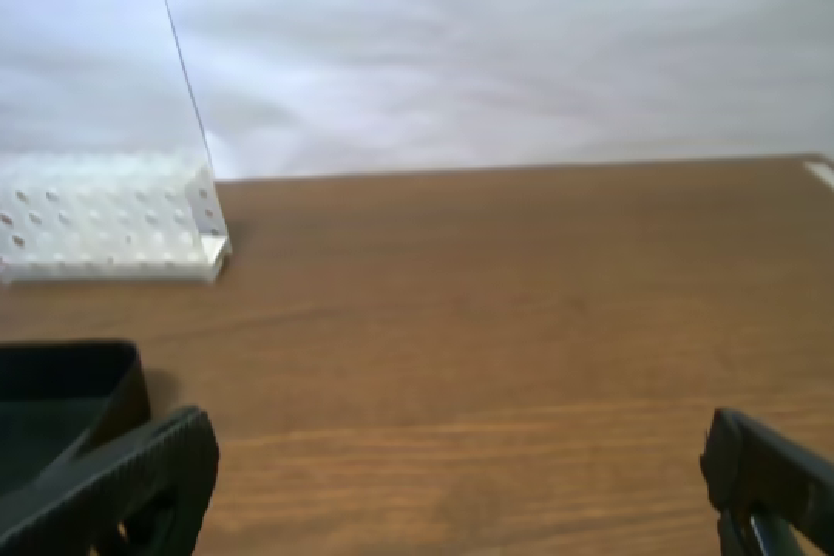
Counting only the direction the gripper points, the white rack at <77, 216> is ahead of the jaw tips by 27.6cm.
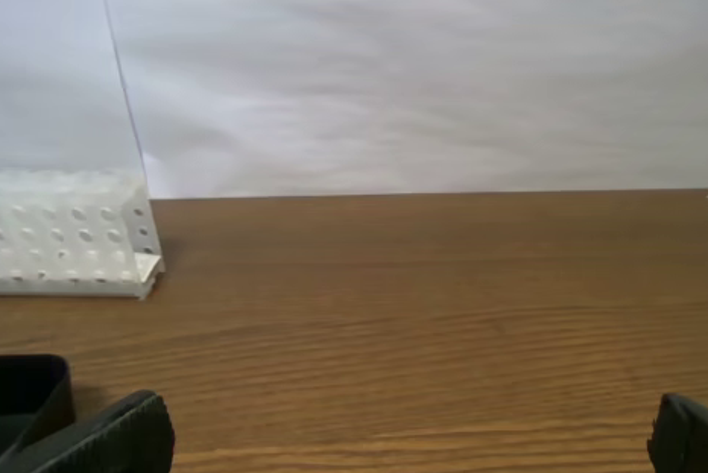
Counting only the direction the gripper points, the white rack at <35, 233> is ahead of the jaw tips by 26.7cm.
